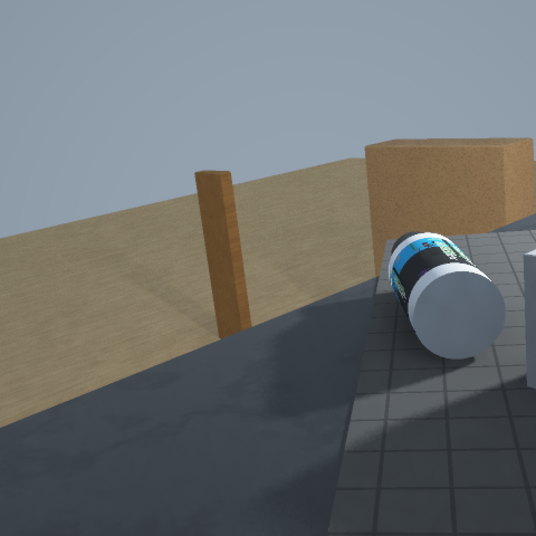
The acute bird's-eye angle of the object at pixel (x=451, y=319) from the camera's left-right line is 89°.
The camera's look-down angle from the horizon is 15°.
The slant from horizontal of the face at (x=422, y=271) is 36°.
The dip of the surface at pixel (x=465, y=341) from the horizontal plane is 90°.
